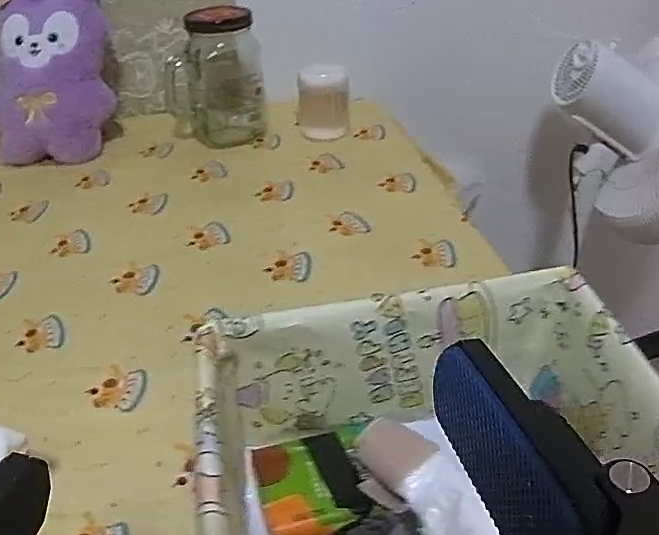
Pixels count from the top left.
> distance camera point (496, 272)
Give it in centimetres.
Approximately 47.8 cm
> depth of point (267, 382)
Give it in centimetres.
Approximately 29.4 cm
> closest to cam between point (530, 105) and point (433, 184)?
Point (433, 184)
> Which one is more distant from the lens: point (285, 320) or point (517, 45)?
Point (517, 45)
> What depth would a depth sensor at the camera report for point (223, 504), in centimetres?
Approximately 20.0 cm
> Let me check the distance from point (496, 272) to point (517, 45). Give it in centimetres.
Approximately 46.1 cm
